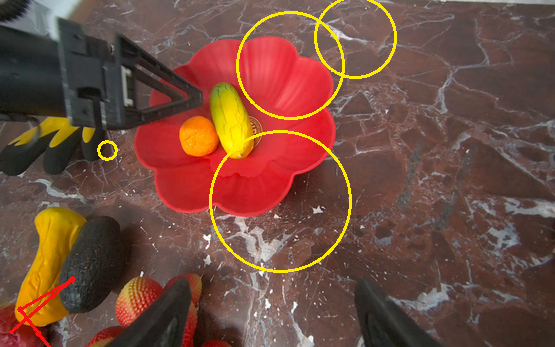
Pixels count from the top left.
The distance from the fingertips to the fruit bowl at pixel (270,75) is 27.8 cm.
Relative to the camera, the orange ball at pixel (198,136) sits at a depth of 25.6 cm.
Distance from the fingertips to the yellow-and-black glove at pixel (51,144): 37.1 cm.
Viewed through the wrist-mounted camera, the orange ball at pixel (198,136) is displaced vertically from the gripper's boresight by 1.4 cm up.
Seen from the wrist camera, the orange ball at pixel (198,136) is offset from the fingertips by 9.0 cm to the left.
